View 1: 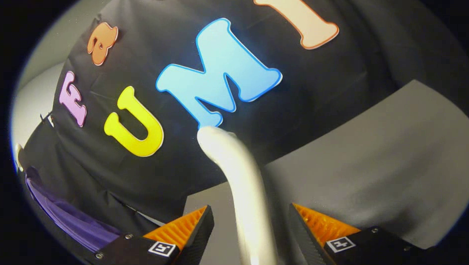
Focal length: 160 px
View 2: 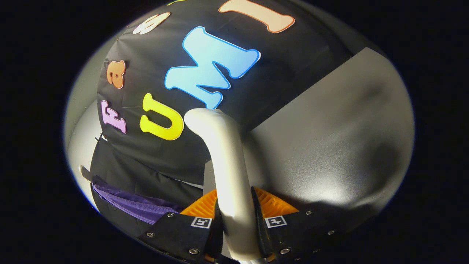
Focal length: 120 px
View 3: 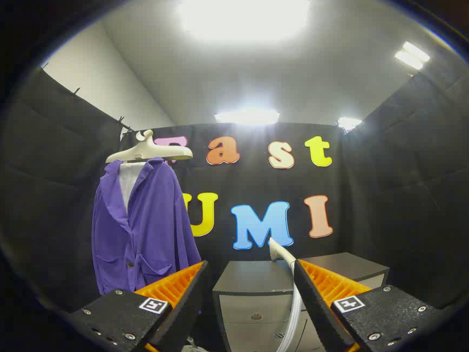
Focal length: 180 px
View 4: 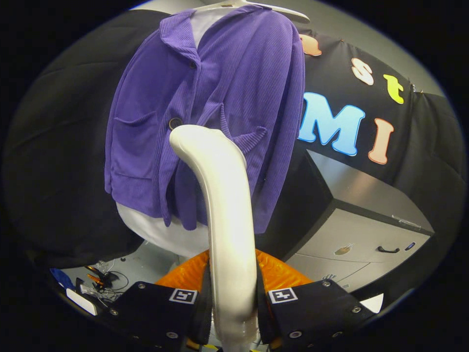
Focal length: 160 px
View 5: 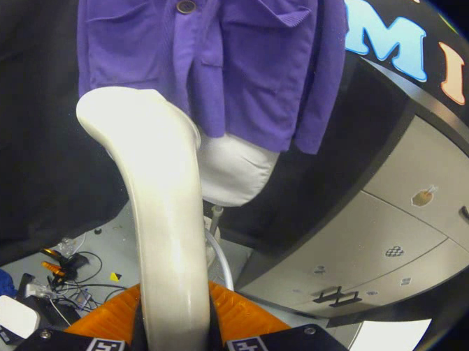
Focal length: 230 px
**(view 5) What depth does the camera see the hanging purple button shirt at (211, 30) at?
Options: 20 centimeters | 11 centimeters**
20 centimeters

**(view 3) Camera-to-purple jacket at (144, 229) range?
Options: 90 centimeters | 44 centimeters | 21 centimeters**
44 centimeters

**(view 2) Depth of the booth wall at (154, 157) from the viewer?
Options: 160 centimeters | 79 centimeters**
79 centimeters

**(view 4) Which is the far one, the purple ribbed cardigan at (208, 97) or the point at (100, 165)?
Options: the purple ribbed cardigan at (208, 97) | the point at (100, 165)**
the point at (100, 165)

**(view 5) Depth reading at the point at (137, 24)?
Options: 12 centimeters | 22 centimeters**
22 centimeters

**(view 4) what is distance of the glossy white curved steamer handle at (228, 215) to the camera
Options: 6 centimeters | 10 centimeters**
10 centimeters

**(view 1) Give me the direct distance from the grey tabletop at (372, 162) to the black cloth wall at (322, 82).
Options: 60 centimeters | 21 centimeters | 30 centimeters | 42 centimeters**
42 centimeters

